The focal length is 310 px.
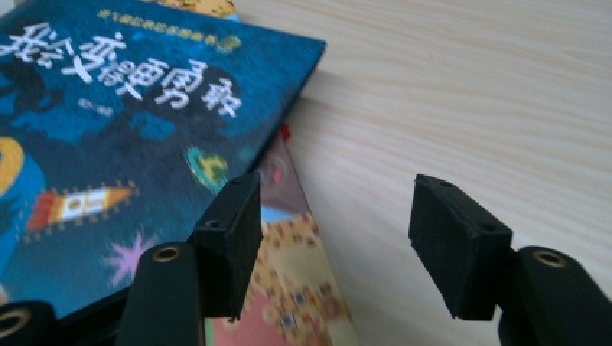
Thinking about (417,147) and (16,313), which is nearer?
(16,313)

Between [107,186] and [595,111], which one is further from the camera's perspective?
[595,111]

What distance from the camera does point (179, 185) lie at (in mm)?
139

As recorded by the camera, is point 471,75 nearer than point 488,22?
Yes

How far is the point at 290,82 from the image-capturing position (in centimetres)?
16.5

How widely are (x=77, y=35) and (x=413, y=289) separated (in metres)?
0.24

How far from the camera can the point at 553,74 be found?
200 millimetres

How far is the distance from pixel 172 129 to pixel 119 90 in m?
0.04

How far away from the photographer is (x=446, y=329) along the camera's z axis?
135mm

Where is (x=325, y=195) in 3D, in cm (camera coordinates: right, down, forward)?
(1.1, 1.2, 17.1)

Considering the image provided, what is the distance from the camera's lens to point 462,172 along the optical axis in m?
0.17

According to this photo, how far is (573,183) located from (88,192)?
9.44 inches

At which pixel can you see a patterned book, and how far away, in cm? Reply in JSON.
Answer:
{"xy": [296, 274], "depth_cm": 12.1}

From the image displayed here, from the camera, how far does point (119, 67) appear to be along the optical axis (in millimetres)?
179

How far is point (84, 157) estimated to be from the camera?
0.15 metres

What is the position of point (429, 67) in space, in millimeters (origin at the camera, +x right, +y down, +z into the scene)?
(85, -73, 212)

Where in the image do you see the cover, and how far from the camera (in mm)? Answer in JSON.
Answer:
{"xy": [136, 108], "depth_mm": 162}

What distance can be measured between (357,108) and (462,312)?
0.480 ft

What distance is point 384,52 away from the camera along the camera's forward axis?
221 mm
